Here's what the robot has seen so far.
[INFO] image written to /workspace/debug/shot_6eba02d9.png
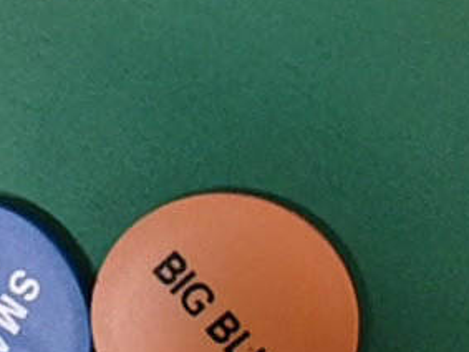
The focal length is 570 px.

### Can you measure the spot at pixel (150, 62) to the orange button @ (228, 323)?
4.8 centimeters

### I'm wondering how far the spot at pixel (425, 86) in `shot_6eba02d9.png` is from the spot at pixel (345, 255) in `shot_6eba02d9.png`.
3.3 centimeters

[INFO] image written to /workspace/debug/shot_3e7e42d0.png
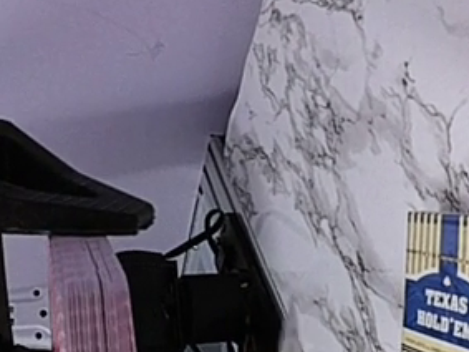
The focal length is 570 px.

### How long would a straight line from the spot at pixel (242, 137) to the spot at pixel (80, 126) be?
18.8 centimeters

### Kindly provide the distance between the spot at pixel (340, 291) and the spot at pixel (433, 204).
11.1 centimeters

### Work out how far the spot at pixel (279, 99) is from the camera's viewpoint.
47.6 centimeters

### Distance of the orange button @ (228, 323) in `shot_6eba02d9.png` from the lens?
9.9 centimeters

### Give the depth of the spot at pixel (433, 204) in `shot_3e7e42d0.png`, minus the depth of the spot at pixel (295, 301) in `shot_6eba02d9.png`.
18.0 centimeters

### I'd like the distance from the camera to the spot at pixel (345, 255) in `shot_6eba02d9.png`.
9.9 centimeters

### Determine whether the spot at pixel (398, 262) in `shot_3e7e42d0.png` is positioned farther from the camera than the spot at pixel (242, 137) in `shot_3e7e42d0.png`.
No

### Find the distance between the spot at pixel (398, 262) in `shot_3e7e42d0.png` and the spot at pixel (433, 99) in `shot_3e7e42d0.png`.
9.2 centimeters

